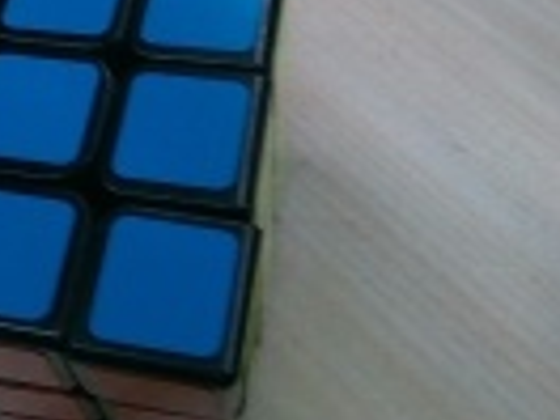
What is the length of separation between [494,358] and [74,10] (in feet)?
0.293

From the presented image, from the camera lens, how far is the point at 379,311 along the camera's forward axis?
160 mm

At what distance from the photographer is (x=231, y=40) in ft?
0.369

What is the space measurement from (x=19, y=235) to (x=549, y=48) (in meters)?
0.120

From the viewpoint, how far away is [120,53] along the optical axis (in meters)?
0.112

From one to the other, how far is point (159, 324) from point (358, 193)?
0.077m

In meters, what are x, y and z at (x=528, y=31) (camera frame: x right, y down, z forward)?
(0.048, -0.035, 0.185)

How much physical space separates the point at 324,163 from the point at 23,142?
75mm

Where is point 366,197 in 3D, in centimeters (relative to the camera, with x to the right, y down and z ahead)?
(1.5, -0.3, 16.9)

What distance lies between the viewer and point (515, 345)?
15.9 centimetres

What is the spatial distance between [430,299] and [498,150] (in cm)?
3.2

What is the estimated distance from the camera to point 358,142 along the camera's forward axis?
0.174 m

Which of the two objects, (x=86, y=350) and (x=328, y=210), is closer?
(x=86, y=350)

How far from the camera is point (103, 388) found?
109mm

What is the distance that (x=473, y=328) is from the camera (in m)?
0.160

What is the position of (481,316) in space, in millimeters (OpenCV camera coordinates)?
(33, 17, 161)

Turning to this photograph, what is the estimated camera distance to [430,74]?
18.0 centimetres

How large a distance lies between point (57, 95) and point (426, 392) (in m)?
0.080

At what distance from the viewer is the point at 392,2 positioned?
7.37 inches

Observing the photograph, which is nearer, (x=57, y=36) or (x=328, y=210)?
(x=57, y=36)
